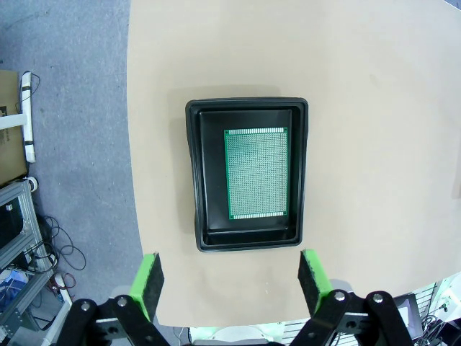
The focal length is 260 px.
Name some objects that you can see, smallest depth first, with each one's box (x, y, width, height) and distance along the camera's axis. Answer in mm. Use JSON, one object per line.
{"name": "black plastic tray", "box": [186, 97, 122, 155], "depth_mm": 306}
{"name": "green perforated circuit board", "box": [224, 128, 65, 91], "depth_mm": 325}
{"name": "black cable", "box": [42, 216, 44, 55], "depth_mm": 1261}
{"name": "black cable", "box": [29, 241, 30, 32], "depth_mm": 1281}

